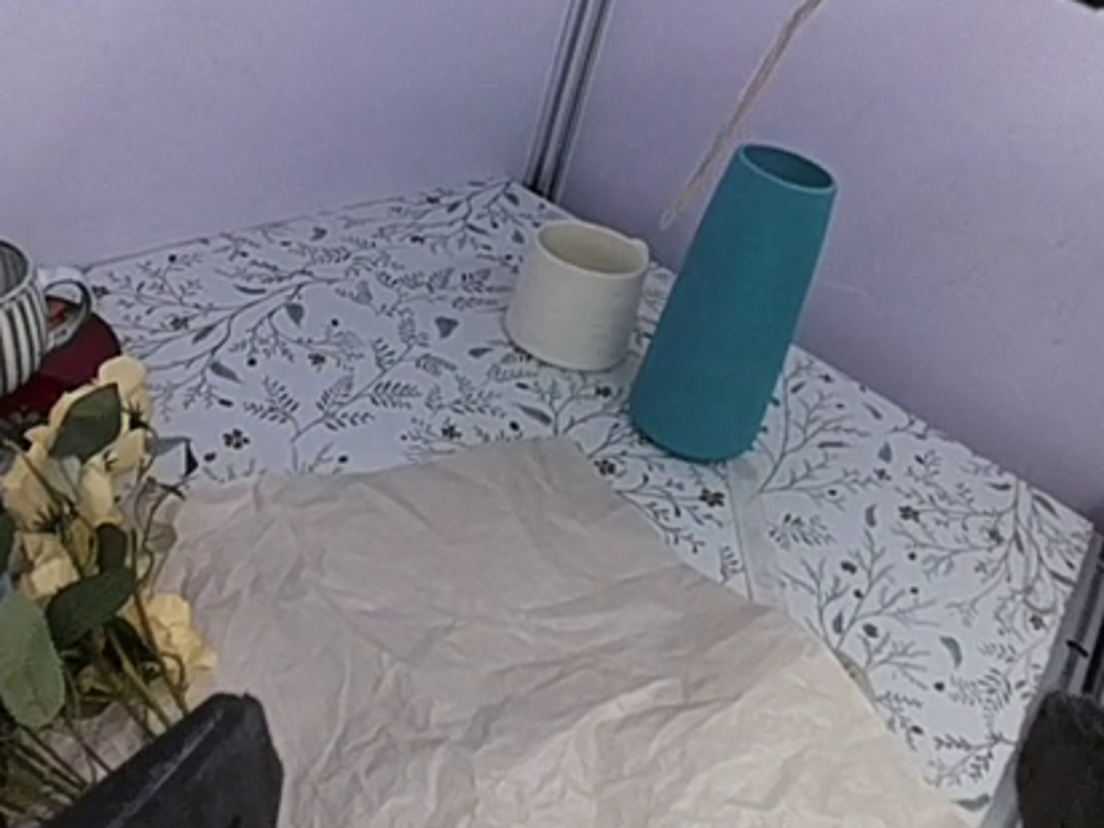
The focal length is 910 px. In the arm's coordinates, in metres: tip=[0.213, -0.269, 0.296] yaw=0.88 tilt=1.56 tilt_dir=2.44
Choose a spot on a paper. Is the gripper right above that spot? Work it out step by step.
Paper: at (590, 748)
Where the gripper would land: below the picture
Gap right in the picture ≈ 0.057 m
Gap up in the picture ≈ 0.192 m
Picture right, in the arm's axes = (cos(yaw), sin(yaw)) = (cos(0.88), sin(0.88)) = (0.637, 0.771)
Picture up, in the arm's axes = (-sin(yaw), cos(yaw)) = (-0.771, 0.637)
Move = gap right · picture right + gap up · picture up = 0.057 · (0.637, 0.771) + 0.192 · (-0.771, 0.637) = (-0.112, 0.166) m
Target = tip + move = (0.213, -0.269) + (-0.112, 0.166) = (0.101, -0.103) m
Length of the move = √((-0.112)² + 0.166²) = 0.200 m
Lined up (within 0.02 m)? 0.200 ≥ 0.02, so no
